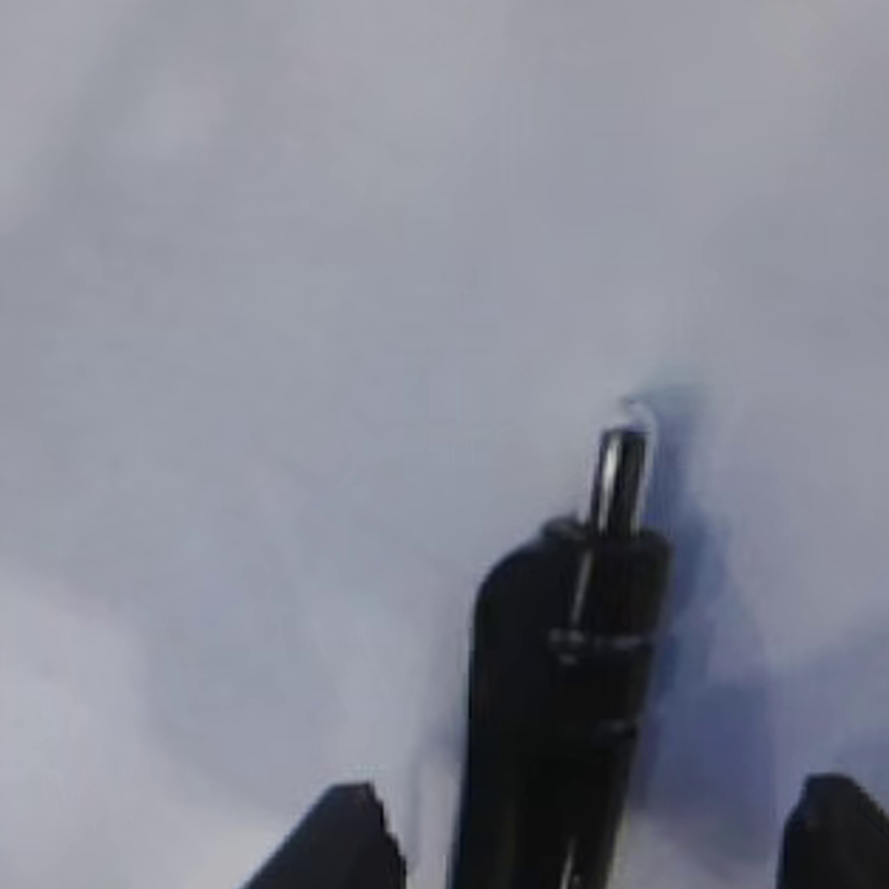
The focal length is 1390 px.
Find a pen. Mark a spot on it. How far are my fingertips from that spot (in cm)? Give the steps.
Where the fingertips would meet: pixel (577, 819), depth ~ 12.1 cm
Pen: pixel (569, 609), depth ~ 11.5 cm
Forward = object depth - fingertip depth = 11.5 - 12.1 = -0.6 cm
Right of the fingertips ~ -0.1 cm
Down from the fingertips ~ -1.9 cm
Distance = sqrt(forward**2 + right**2 + down**2) = sqrt((-0.6)**2 + (-0.1)**2 + (-1.9)**2) = 2.0 cm
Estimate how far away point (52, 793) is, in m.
0.137
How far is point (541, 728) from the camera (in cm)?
11.8
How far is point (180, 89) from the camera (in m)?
0.121
